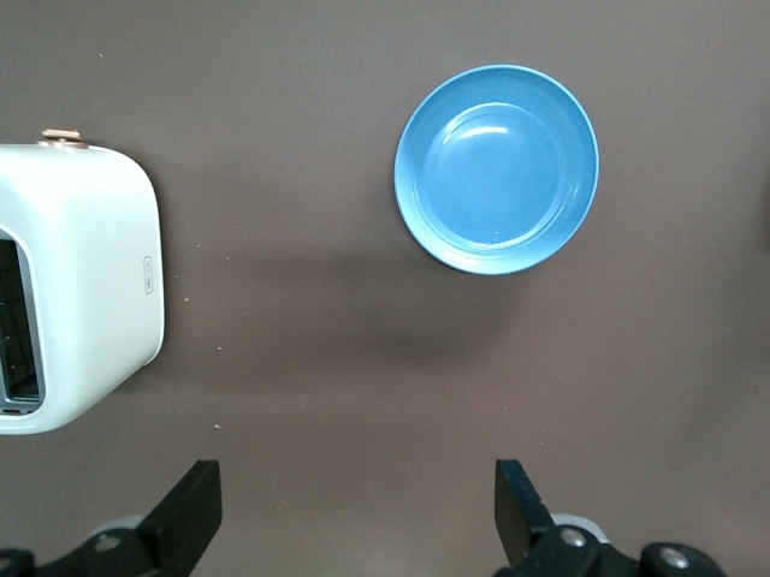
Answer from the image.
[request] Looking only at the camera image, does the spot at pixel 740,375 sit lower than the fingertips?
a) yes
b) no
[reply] b)
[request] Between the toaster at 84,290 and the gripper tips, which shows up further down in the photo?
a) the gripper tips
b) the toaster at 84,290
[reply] a)
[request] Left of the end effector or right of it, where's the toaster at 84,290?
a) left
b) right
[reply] a)
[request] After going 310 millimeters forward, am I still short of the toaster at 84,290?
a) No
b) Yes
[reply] a)
